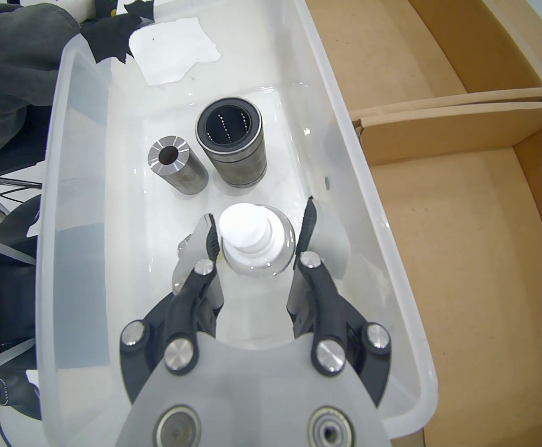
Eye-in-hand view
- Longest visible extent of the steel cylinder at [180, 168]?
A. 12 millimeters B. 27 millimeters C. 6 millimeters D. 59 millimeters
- D
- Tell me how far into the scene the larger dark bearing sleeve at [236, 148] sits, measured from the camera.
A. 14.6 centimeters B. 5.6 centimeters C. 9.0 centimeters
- A
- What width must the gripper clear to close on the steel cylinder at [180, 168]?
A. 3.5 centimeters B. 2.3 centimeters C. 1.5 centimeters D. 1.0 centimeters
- A
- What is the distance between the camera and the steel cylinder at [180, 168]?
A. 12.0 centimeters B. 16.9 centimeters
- B
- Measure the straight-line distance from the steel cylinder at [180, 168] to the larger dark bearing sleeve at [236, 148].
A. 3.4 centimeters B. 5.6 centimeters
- B
